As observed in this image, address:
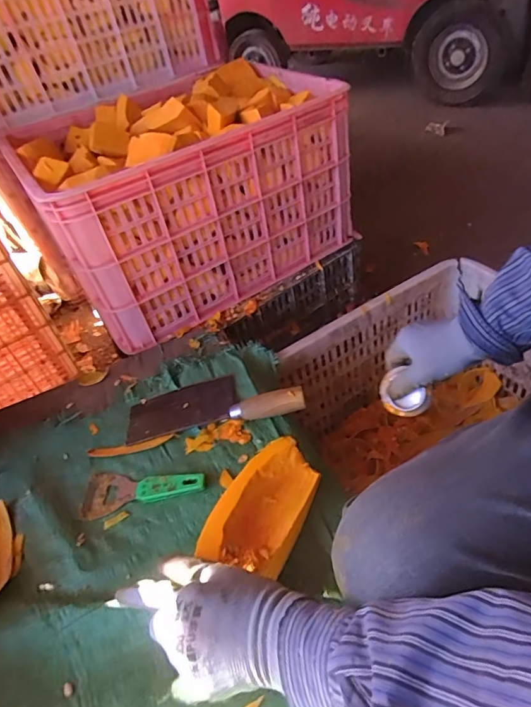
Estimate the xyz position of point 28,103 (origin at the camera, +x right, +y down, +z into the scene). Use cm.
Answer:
(-40.7, -43.3, 78.3)

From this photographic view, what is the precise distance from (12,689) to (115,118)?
30.91 inches

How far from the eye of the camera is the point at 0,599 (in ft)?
1.59

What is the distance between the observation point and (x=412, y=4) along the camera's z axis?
194.4 centimetres

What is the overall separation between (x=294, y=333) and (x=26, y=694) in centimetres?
65.1

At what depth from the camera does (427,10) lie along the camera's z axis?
1.94m

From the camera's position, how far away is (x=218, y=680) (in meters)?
0.35

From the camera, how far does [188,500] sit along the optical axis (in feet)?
1.77

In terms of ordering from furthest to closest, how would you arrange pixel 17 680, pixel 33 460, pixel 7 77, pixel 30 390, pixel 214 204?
pixel 30 390 > pixel 7 77 > pixel 214 204 > pixel 33 460 > pixel 17 680

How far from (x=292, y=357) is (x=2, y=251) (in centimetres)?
59.5

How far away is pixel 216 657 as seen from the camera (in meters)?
0.34

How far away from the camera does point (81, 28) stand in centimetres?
76.5

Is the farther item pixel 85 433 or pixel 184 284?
pixel 184 284

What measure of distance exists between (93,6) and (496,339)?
0.85 m

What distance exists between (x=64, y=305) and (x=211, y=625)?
1220mm

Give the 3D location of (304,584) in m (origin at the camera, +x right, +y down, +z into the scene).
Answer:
(0.060, 0.340, 0.679)

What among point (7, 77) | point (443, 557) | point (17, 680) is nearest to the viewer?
point (443, 557)

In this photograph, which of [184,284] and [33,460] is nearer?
[33,460]

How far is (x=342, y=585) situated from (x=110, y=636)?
247mm

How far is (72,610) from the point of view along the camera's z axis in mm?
462

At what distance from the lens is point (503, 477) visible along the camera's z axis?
0.32 meters

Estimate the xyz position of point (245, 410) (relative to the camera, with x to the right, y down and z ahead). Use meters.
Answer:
(-0.025, 0.073, 0.592)

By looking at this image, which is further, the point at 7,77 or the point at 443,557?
the point at 7,77
